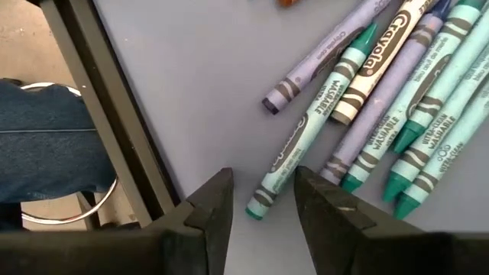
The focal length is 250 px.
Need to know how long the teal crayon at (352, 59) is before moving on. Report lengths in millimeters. 92mm.
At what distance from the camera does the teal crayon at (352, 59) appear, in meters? 0.096m.
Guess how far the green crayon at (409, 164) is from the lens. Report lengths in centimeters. 10.2cm.
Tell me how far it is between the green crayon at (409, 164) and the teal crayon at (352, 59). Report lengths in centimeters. 4.9cm.
